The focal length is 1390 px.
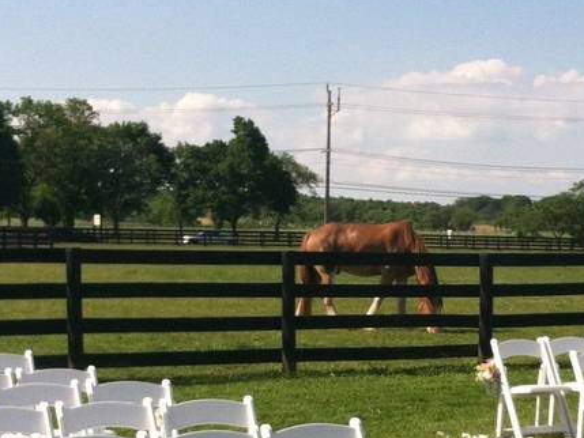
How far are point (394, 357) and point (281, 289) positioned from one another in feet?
5.41

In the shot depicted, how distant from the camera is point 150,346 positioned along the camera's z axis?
753 inches

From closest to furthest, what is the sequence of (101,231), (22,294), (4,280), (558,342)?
(558,342)
(22,294)
(4,280)
(101,231)

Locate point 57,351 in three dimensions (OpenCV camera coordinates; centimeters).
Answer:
(-309, 176, 1866)

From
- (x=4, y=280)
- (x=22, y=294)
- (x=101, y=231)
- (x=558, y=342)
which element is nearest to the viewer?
(x=558, y=342)

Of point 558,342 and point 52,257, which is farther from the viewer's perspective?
point 52,257

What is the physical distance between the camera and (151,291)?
52.8ft

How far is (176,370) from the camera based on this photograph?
54.2 feet

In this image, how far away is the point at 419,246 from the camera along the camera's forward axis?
963 inches

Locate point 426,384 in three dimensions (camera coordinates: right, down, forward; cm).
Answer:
(146, 180, 1499)

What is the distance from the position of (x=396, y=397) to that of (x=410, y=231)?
10790 millimetres

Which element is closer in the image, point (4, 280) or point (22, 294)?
point (22, 294)

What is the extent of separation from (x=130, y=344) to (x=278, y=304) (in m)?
10.5

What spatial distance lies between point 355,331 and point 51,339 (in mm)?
4890

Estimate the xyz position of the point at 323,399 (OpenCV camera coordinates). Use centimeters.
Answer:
(31, 179, 1374)

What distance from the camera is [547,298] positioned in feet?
104

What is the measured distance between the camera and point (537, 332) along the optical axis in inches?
876

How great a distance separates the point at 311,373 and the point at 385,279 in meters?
7.78

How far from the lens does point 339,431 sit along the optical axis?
6744 millimetres

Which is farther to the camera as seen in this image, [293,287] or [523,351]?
[293,287]

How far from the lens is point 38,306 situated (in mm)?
27473

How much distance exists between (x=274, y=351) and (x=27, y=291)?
2.92m

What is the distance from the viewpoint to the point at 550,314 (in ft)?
54.6
